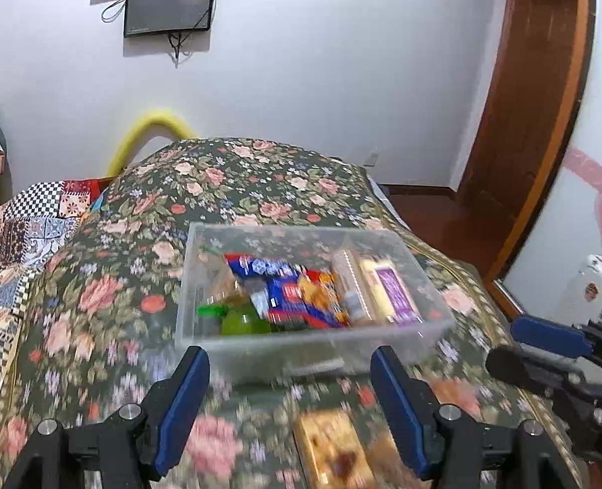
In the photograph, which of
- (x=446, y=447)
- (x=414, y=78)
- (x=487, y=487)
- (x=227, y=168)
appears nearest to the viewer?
(x=446, y=447)

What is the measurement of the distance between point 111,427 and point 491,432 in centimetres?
10.3

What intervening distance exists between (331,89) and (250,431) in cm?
166.6

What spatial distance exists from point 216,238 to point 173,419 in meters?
0.276

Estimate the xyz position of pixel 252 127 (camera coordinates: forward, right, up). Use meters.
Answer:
(1.518, -0.251, 0.618)

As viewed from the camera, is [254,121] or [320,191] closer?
[320,191]

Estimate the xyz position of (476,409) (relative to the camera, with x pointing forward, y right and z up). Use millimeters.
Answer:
(258, 196, -175)

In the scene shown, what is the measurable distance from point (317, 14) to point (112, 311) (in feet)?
5.219

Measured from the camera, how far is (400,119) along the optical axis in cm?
178.1

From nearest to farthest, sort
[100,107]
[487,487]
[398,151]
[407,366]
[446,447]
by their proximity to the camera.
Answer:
[446,447]
[487,487]
[407,366]
[100,107]
[398,151]

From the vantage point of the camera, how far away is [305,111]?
5.118 feet

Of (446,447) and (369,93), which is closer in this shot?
(446,447)

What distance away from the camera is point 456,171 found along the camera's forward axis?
7.126 ft

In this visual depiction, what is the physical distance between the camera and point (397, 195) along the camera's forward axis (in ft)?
6.986

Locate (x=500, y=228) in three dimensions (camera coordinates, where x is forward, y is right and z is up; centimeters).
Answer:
(180.4, 139.1, 14.0)

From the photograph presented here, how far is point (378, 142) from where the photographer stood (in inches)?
72.57

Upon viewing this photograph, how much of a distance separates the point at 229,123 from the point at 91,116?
0.720 metres

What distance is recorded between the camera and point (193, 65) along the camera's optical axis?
1.208 m

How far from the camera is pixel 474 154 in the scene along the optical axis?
6.423 feet

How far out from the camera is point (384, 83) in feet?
5.205

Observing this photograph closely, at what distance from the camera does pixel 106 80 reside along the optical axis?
3.508 ft

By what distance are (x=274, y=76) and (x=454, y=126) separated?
4.488ft

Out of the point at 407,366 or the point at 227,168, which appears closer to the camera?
the point at 407,366
